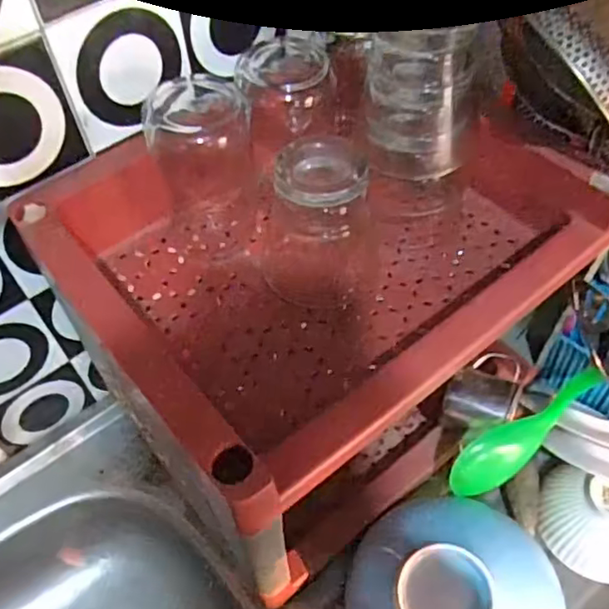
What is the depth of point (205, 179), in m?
0.43
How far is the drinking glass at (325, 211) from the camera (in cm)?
43.9
